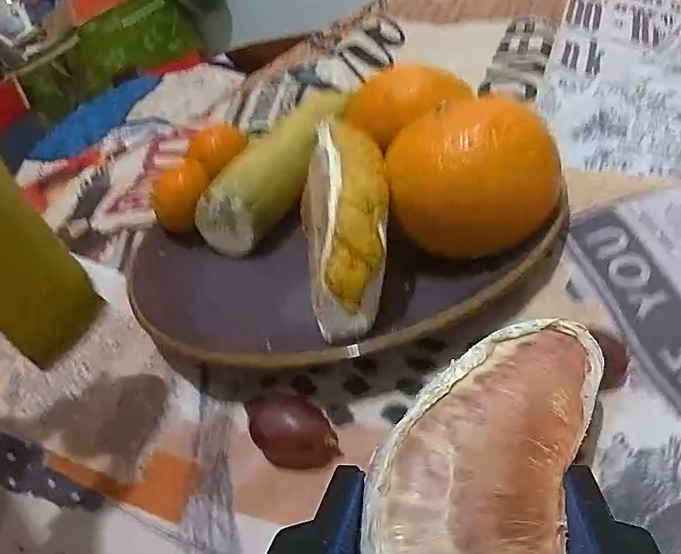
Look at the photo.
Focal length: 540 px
Pick the nearer of the spot at x=544, y=151 and the spot at x=678, y=186.
A. the spot at x=544, y=151
B. the spot at x=678, y=186
A.
The spot at x=678, y=186 and the spot at x=202, y=18: distance?
A. 118.1 centimetres
B. 175.2 centimetres
B.
quick q: the spot at x=579, y=2 farther from cam than the spot at x=202, y=18?
A. No
B. Yes
A.
How distant is the spot at x=668, y=518 from the spot at x=579, y=2?
A. 199.8 centimetres
B. 46.1 centimetres
C. 122.5 centimetres
D. 75.1 centimetres
B.
Estimate depth: the spot at x=364, y=490.
A. 10.7 centimetres
B. 20.4 centimetres
A.
What's the depth of the spot at x=668, y=518 in this frame?
A. 11.0 centimetres
B. 21.9 centimetres
A.
Give the depth of the spot at x=145, y=502 relative to the camera.
A. 3.6 centimetres
B. 7.8 centimetres
C. 16.7 centimetres
C.
